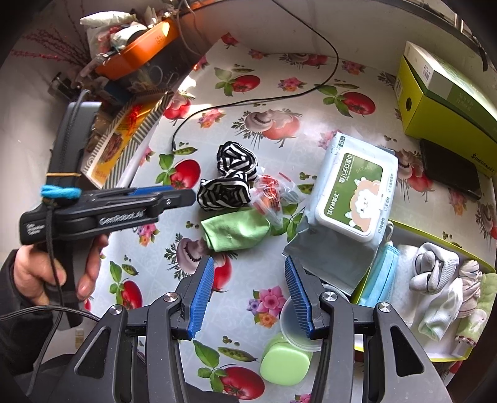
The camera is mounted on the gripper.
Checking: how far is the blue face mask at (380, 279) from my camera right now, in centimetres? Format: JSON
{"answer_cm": 15.9}
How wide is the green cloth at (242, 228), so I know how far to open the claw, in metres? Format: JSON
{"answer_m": 0.049}
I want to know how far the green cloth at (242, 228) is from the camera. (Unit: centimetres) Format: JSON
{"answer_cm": 24.2}
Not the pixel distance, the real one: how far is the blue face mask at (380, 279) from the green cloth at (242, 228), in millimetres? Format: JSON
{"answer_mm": 178}
